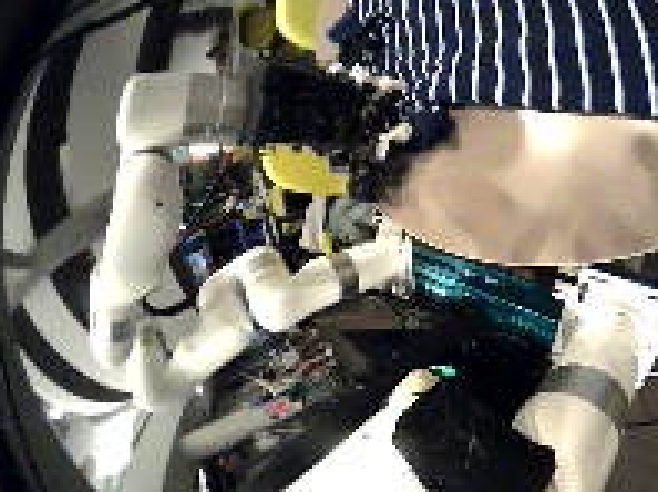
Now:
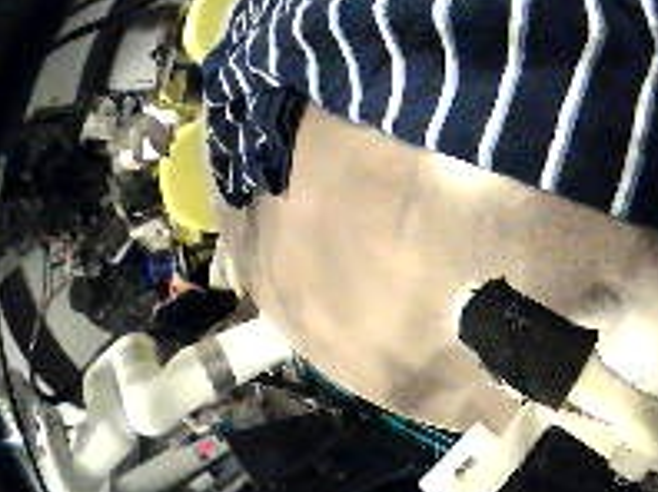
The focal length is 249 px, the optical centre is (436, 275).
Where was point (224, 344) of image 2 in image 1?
[353, 256]
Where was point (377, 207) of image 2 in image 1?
[512, 113]
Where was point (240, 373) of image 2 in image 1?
[364, 280]
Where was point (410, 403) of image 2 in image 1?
[529, 253]
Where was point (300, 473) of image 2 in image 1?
[419, 348]
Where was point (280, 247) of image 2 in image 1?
[424, 159]
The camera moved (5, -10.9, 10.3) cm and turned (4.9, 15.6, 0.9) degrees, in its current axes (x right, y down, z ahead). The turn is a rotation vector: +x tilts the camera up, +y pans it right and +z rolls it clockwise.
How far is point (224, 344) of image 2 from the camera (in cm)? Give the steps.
In image 1: (353, 256)
Lens distortion: too large to triangulate
Depth ≈ 31.9 cm
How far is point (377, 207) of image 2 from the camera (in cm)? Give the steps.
In image 1: (512, 113)
Lens distortion: too large to triangulate
Depth ≈ 15.5 cm
